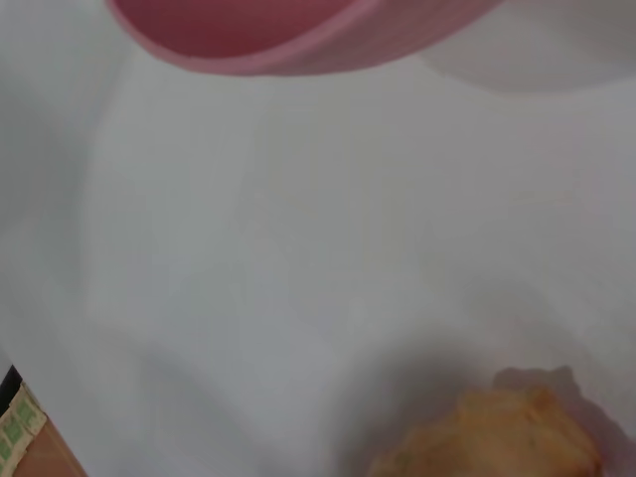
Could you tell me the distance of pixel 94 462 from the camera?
30.0 centimetres

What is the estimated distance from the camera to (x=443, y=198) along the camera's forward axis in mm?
218

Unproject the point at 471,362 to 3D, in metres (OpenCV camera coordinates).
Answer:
(0.051, 0.042, 0.210)

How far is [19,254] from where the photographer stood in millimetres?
339

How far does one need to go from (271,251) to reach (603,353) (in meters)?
0.131

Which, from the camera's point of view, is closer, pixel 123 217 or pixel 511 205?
pixel 511 205

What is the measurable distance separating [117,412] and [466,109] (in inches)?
8.42

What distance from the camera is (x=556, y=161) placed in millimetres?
200

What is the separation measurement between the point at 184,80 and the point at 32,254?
0.443ft

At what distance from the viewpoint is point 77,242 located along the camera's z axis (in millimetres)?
316

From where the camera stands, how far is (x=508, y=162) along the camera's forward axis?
208mm

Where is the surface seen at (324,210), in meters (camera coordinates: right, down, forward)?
(0.000, -0.012, 0.243)

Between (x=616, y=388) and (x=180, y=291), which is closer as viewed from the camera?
(x=616, y=388)

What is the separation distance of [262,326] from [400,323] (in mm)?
63

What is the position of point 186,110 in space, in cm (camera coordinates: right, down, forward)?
(-6.5, -6.1, 28.3)

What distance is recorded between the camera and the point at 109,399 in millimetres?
297

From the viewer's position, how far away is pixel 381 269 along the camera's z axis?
229 mm

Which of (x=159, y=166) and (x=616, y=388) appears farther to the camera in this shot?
(x=159, y=166)

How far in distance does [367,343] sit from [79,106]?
20.5cm

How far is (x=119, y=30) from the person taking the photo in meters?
0.309

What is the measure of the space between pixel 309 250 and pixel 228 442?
0.298ft
